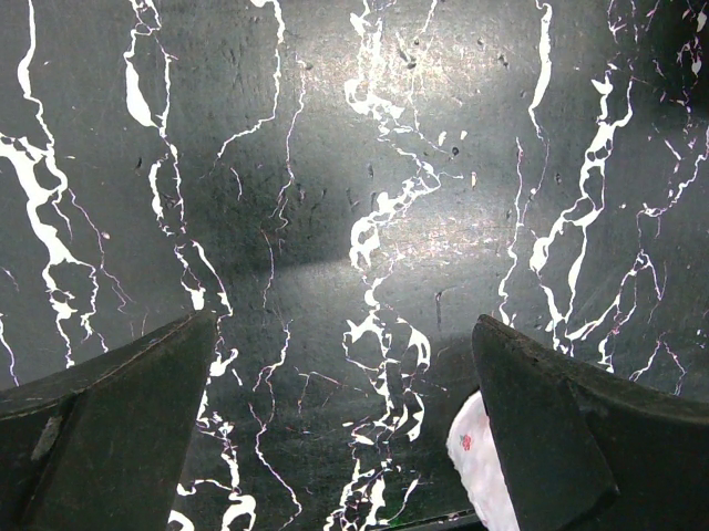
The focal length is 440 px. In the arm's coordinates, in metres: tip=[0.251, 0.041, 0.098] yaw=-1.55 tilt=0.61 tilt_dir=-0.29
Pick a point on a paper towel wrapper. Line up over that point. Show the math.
Paper towel wrapper: at (471, 445)
Spot straight below the gripper: (310, 259)
Offset right in the picture ≈ 0.091 m
Offset up in the picture ≈ -0.115 m
Picture right, in the arm's axes = (cos(yaw), sin(yaw)) = (cos(-1.55), sin(-1.55)) = (0.021, -1.000)
Picture up, in the arm's axes = (-sin(yaw), cos(yaw)) = (1.000, 0.021)
Move = offset right × picture right + offset up × picture up = 0.091 × (0.021, -1.000) + (-0.115) × (1.000, 0.021) = (-0.113, -0.093) m
New position = tip + move = (0.251, 0.041) + (-0.113, -0.093) = (0.138, -0.052) m
Length of the move = √((-0.113)² + (-0.093)²) = 0.146 m
Already lined up (within 0.02 m)? 0.146 ≥ 0.02, so no
